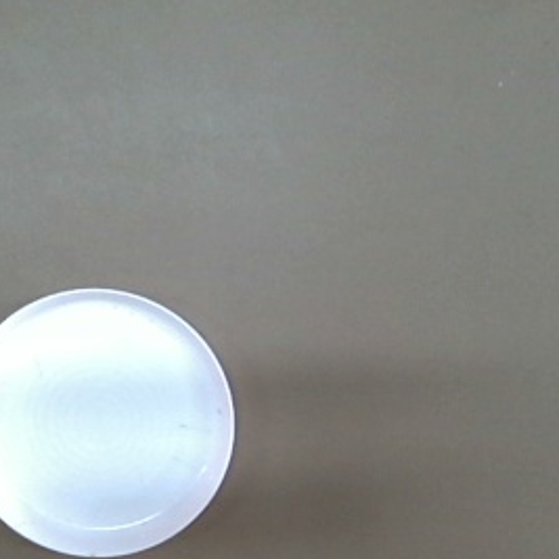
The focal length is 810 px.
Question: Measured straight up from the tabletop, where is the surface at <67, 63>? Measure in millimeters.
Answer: Its height is 0 millimeters.

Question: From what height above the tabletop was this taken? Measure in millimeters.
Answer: It's 548 millimeters up.

